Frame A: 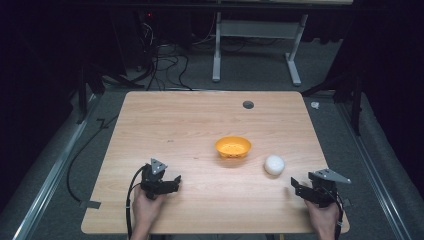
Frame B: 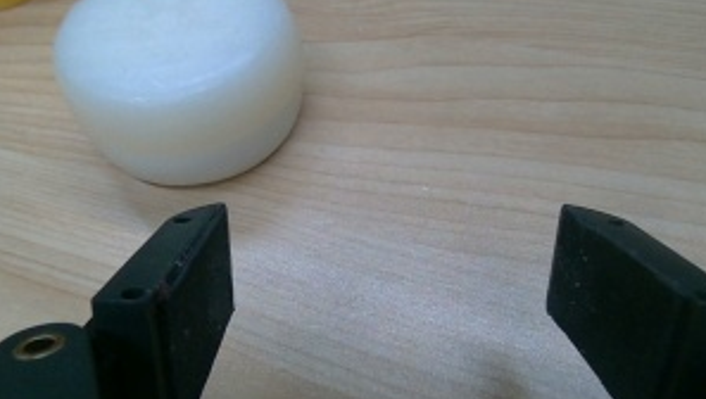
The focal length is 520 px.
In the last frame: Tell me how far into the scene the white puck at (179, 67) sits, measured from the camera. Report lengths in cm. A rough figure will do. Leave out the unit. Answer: 13
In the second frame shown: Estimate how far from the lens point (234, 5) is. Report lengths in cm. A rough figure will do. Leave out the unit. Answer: 14
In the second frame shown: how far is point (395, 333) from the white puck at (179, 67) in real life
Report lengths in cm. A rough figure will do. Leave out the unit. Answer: 8
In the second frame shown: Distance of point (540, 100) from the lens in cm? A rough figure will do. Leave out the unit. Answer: 17
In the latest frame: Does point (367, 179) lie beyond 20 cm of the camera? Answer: nope
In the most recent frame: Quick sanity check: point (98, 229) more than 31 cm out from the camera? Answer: nope
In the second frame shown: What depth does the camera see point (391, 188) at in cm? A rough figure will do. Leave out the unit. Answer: 15
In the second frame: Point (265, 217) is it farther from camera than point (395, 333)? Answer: yep
